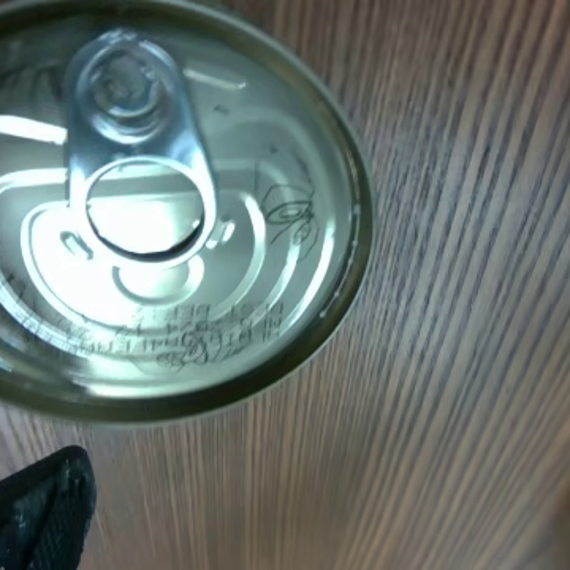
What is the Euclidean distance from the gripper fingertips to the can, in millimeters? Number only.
78
